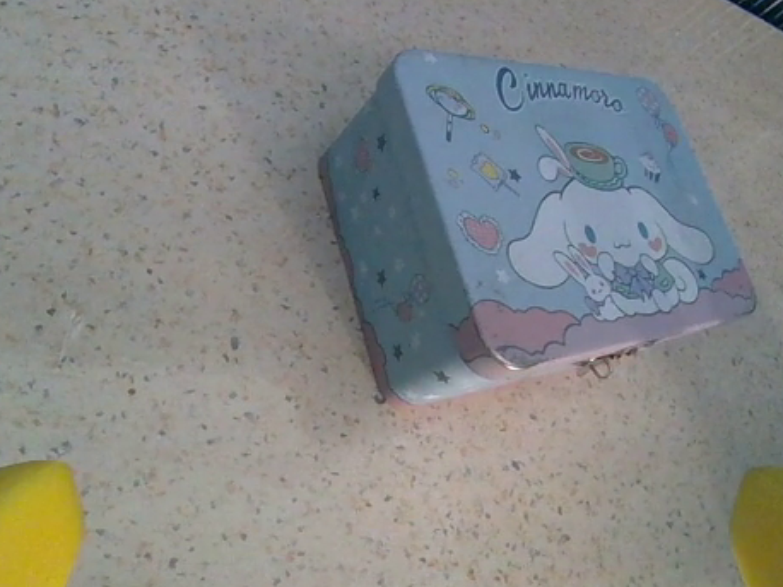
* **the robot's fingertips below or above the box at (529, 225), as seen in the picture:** below
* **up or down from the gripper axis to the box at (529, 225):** down
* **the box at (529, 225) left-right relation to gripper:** right
